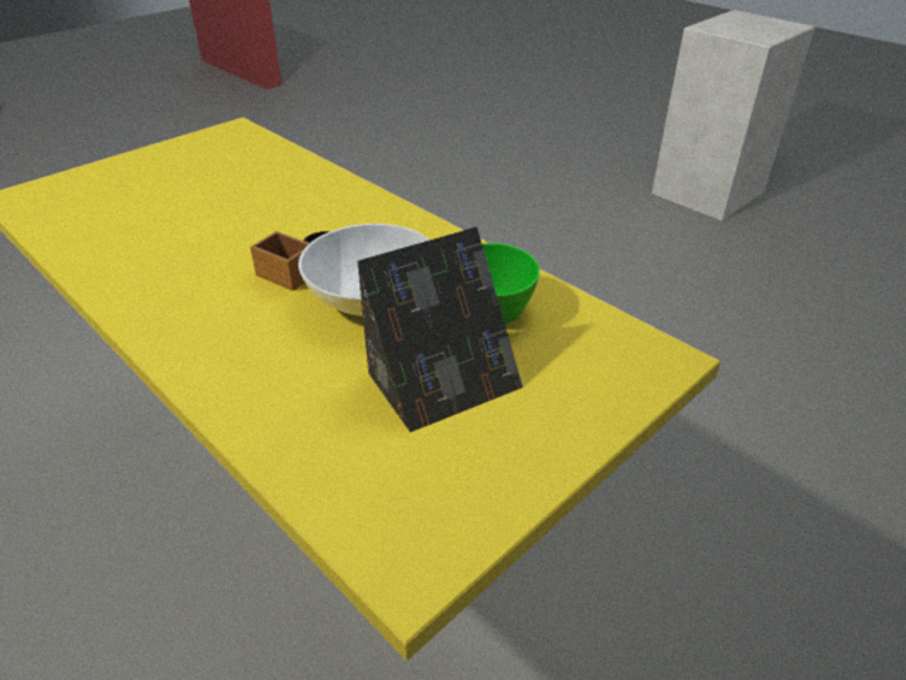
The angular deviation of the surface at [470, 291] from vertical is 35°.
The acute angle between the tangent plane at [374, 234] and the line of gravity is 21°.
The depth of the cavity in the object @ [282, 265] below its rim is 43 mm.
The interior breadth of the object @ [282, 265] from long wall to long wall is 43 mm.
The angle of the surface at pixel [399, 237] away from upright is 21°.
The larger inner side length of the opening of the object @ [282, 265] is 62 mm.
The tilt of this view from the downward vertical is 51°.
